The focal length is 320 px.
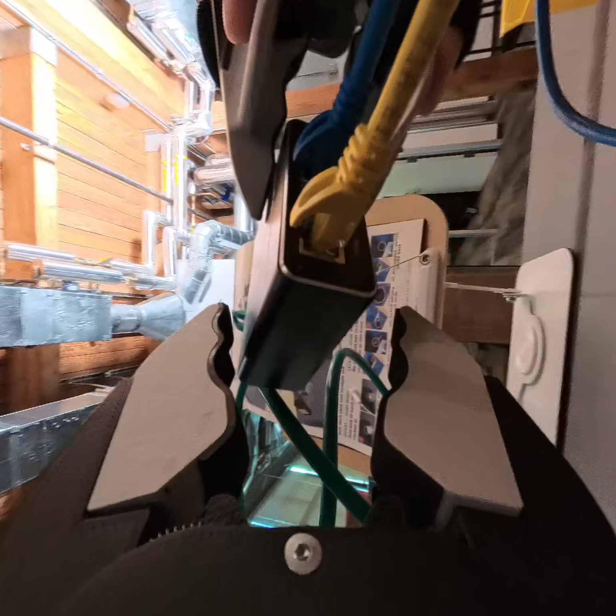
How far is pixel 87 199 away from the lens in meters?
2.77

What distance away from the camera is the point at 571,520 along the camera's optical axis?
0.05m

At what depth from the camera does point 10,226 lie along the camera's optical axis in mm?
2190

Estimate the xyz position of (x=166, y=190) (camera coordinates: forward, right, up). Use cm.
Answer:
(309.3, -130.1, 106.7)

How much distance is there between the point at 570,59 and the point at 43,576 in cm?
55.5

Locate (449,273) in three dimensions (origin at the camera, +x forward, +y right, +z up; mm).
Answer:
(2589, 1138, 260)

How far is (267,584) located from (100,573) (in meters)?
0.03

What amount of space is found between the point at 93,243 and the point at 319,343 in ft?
10.86

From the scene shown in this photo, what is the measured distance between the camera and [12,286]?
5.589ft

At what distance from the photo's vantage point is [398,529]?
0.05 m

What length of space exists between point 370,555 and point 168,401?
0.06 meters

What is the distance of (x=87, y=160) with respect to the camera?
227.3 cm

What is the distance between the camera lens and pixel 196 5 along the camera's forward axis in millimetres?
2720

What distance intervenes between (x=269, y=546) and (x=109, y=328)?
8.430ft

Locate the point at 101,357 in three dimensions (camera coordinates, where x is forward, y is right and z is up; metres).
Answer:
(2.875, -1.833, -0.455)

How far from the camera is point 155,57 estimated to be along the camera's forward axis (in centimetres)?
282.4

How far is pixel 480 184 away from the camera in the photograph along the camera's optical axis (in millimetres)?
4355

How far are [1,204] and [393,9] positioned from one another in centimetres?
298.8
